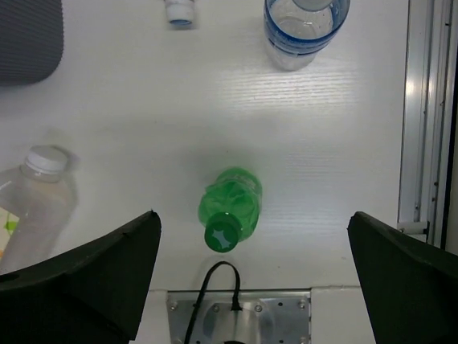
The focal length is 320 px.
[request] Going sideways, which direction moves the gripper away from the green bottle @ (230, 208): right or left? Return JSON.
[reply] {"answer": "right"}
[request] Compared to the blue-capped bottle @ (306, 6), is the green bottle @ (230, 208) more to the left or to the right in this photo? Return JSON.
[reply] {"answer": "left"}
[request] Assuming the blue-capped bottle @ (306, 6) stays put, should the green bottle @ (230, 208) be carried down or up in the picture to reach it? Return JSON.
[reply] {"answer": "up"}
